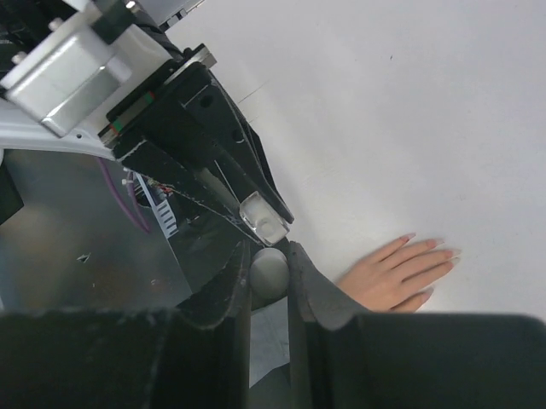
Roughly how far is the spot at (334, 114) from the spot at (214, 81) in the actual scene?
351 mm
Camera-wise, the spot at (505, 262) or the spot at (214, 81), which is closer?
The spot at (214, 81)
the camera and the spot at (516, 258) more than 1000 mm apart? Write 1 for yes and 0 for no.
0
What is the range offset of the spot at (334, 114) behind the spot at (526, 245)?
87 mm
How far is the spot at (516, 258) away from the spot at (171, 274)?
475 mm
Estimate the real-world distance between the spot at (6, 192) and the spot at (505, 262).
817 mm
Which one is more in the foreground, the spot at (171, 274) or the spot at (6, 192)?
The spot at (171, 274)
